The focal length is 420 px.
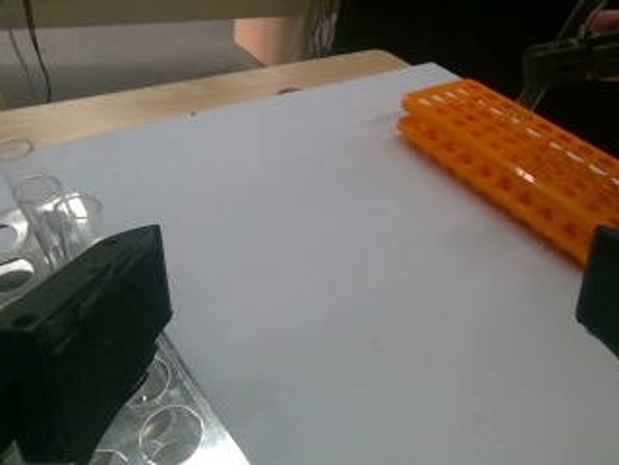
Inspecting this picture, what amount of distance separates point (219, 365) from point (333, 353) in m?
0.066

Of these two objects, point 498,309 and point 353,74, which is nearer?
point 498,309

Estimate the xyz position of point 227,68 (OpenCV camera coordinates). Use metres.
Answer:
(-0.388, -0.778, 2.014)

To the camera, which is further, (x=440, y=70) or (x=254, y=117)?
(x=440, y=70)

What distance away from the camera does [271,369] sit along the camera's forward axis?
237 millimetres

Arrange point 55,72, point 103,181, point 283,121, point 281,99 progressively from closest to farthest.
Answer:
point 103,181
point 283,121
point 281,99
point 55,72

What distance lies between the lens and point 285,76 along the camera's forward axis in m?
0.560

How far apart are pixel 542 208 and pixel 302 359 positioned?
253 millimetres

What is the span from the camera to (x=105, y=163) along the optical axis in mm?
343

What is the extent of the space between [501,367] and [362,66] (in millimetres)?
495

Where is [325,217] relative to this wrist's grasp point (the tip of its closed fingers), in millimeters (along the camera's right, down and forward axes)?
(-1, -14, 227)

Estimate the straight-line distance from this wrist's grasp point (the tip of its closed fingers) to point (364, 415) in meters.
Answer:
0.151

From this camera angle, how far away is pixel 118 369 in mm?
74

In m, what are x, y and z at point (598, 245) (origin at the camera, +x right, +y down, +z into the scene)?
(0.060, 0.003, 0.084)

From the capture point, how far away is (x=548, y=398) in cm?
24.9

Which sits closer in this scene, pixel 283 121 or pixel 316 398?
pixel 316 398

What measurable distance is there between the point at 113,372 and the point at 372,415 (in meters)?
0.184

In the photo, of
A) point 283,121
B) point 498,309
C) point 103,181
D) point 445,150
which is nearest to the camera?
point 498,309

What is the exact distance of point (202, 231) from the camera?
0.305 m

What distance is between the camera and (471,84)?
46.9 cm

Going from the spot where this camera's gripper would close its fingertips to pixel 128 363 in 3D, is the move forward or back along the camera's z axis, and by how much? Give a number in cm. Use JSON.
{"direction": "back", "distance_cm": 3.4}

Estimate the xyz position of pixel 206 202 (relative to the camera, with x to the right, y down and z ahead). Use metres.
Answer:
(-0.079, -0.023, 0.328)

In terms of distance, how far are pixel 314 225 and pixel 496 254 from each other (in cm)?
15.1

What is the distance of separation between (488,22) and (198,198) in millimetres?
1153

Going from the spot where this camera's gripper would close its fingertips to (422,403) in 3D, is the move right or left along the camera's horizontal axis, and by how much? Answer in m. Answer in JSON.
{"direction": "right", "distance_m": 0.050}

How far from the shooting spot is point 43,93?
1.501 m

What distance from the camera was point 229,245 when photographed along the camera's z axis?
0.300m
